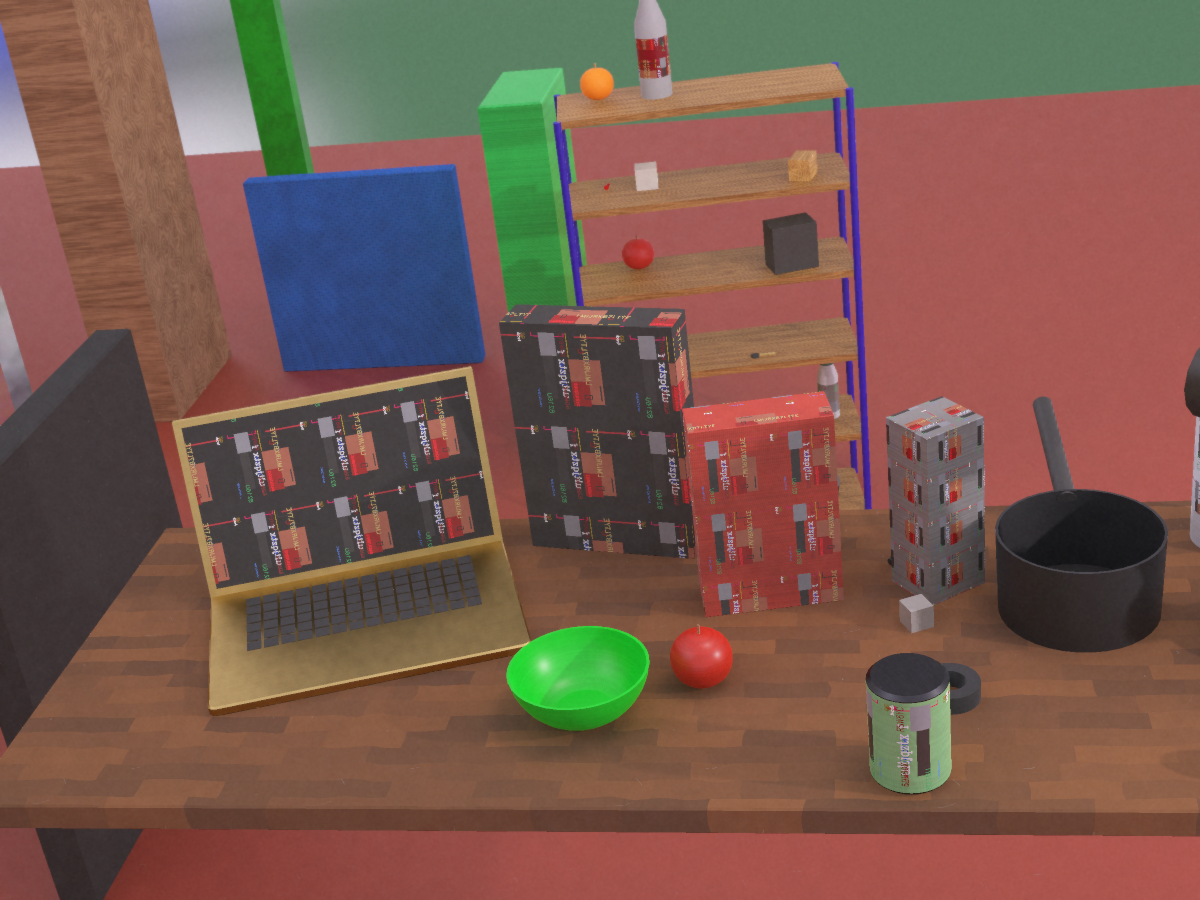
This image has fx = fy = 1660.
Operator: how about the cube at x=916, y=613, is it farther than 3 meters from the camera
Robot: No
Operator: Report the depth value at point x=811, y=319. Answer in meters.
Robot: About 4.42 meters
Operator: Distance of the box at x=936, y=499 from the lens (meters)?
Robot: About 1.72 meters
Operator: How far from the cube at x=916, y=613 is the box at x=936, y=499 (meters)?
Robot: About 0.12 meters
